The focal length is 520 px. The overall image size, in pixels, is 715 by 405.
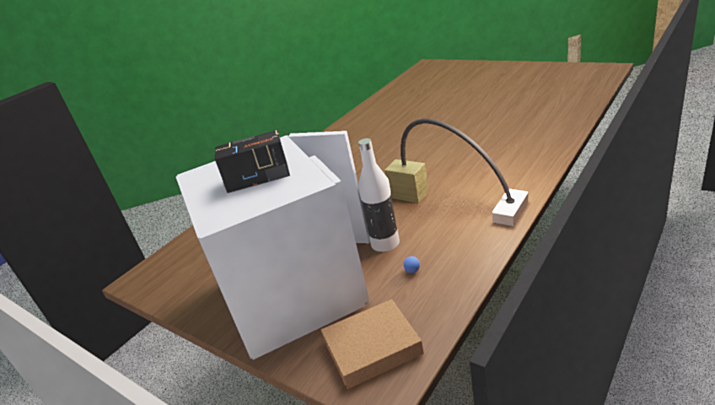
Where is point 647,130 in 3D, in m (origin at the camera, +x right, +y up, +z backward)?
(0.766, 0.191, -1.372)

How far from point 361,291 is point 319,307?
10.0cm

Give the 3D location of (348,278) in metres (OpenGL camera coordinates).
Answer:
(-0.019, -0.167, -1.135)

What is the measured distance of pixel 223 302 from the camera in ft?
4.260

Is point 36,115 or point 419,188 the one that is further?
point 36,115

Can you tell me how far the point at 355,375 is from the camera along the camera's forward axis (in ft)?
3.264

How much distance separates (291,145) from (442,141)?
0.750 metres

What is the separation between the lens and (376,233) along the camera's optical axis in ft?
4.332

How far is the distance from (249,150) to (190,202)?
16.7 centimetres

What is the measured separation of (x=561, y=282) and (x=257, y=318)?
59.7 centimetres

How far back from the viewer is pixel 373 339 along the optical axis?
3.435ft

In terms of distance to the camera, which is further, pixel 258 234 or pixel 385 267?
pixel 385 267

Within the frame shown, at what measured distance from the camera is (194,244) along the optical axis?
5.096 feet

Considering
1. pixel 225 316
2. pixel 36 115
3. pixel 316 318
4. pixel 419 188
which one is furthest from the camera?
pixel 36 115

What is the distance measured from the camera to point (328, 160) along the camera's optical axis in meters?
1.274

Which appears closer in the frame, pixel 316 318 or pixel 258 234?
pixel 258 234

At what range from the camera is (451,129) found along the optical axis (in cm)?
135.8

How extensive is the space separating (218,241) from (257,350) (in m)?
0.288

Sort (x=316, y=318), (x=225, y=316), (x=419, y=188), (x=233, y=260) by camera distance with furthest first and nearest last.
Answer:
(x=419, y=188) > (x=225, y=316) > (x=316, y=318) > (x=233, y=260)

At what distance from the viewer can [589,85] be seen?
1.968 metres

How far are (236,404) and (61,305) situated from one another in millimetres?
819

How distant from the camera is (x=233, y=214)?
99.6 centimetres

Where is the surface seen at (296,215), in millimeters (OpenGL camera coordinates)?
(-119, -25, -1012)
